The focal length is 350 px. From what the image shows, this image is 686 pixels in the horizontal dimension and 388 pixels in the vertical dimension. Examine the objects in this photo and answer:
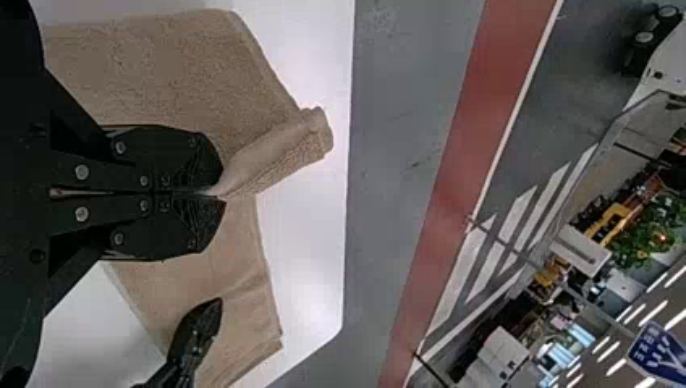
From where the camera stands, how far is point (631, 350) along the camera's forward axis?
97.18 inches

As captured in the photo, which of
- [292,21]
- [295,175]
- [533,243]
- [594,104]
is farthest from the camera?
[533,243]

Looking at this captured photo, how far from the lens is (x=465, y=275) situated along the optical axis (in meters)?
4.70

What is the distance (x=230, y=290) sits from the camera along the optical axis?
0.53 m

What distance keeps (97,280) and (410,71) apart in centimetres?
165.6

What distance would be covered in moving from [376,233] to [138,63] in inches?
88.00

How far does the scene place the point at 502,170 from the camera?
3.43 m

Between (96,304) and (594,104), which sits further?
(594,104)

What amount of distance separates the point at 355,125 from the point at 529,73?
174.7 centimetres

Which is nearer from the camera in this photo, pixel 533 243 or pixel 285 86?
pixel 285 86

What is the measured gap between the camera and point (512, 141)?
124.85 inches

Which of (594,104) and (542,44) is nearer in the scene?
(542,44)

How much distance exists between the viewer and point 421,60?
5.788 feet

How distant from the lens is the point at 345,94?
46.1 cm

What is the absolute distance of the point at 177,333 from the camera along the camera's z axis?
492 millimetres

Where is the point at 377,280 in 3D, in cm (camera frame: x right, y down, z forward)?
(28.8, 73.4, 292.3)

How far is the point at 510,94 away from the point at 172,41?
2.79 m

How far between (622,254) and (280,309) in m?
10.45

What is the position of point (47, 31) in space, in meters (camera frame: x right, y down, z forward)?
(-0.225, -0.123, 0.264)

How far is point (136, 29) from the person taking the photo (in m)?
0.29

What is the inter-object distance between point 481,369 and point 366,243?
7.45 metres

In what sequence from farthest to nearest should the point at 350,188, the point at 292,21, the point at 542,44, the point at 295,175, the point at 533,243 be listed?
the point at 533,243 > the point at 542,44 > the point at 350,188 > the point at 295,175 > the point at 292,21

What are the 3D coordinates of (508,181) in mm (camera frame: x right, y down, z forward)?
(1770, -114, 3734)
